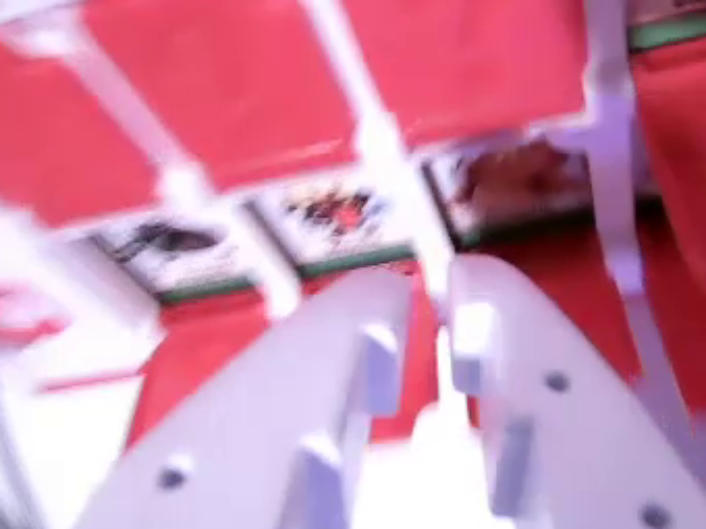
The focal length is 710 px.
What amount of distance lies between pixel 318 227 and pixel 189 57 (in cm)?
4.9

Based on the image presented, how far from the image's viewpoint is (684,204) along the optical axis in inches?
3.02

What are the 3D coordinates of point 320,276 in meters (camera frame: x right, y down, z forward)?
(-0.006, 0.002, 0.142)

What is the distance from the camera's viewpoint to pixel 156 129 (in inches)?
3.87

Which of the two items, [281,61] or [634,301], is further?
[634,301]

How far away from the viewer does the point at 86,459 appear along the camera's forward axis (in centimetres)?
18.3

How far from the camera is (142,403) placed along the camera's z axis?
0.456 feet

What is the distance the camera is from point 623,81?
9.1 centimetres

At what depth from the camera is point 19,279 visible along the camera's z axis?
0.434ft

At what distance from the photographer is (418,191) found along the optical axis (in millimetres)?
115

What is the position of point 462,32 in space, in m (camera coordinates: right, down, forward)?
(0.013, -0.028, 0.085)

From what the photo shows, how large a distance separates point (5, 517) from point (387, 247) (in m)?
0.122

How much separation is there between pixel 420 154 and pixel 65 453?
131 millimetres

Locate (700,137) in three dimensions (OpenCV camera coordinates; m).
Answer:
(0.040, -0.015, 0.081)

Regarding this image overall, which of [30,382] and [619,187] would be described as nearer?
[619,187]

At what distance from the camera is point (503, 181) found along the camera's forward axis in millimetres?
119

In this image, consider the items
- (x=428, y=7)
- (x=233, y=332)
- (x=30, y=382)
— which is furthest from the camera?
(x=30, y=382)

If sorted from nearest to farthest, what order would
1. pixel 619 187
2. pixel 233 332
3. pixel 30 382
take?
pixel 619 187 → pixel 233 332 → pixel 30 382

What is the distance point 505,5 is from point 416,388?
6.5 centimetres

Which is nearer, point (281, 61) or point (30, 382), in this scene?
point (281, 61)

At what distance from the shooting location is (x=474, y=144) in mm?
101

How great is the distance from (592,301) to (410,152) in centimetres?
4.2

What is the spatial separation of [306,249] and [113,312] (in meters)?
0.039
